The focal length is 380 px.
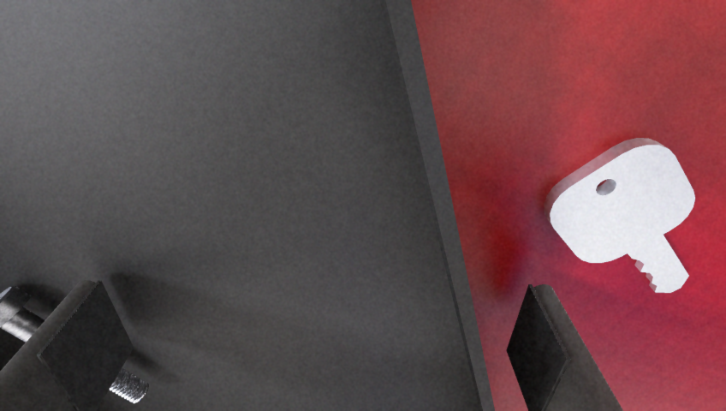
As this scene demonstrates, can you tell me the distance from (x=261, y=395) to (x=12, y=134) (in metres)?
0.095

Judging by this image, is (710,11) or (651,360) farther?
(651,360)

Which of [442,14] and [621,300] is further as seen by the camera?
[621,300]

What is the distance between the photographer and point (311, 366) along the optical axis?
4.47 inches

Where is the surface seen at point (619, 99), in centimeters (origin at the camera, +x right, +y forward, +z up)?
(4.9, 7.3, 2.0)

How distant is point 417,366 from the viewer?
4.47 inches

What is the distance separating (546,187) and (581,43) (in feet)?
0.097

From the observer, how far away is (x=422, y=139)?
0.136ft

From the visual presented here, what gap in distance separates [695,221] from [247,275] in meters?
0.106

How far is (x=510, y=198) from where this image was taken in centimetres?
8.5

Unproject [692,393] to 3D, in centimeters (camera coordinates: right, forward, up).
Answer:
(11.0, 12.8, -6.3)

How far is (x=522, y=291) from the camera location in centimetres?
10.1

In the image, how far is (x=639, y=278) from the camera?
99 millimetres

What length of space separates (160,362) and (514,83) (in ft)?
0.389

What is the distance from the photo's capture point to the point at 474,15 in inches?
2.54

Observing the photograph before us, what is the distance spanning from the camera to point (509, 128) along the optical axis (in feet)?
0.248

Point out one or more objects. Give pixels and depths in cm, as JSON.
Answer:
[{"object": "bolt", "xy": [30, 322], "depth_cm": 9.2}, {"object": "tray", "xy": [240, 200], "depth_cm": 8.1}, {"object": "key", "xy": [625, 209], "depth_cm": 8.2}]

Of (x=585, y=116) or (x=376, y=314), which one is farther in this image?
(x=376, y=314)
